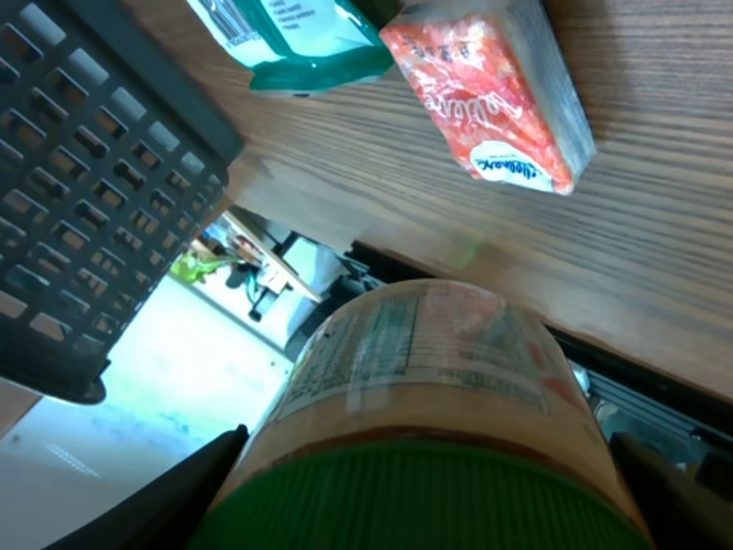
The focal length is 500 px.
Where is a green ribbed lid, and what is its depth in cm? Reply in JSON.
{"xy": [390, 495], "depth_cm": 5.8}
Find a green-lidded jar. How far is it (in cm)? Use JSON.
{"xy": [426, 445], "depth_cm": 6.4}
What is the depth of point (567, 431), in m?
0.07
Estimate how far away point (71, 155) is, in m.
0.39
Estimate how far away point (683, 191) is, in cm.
18.1
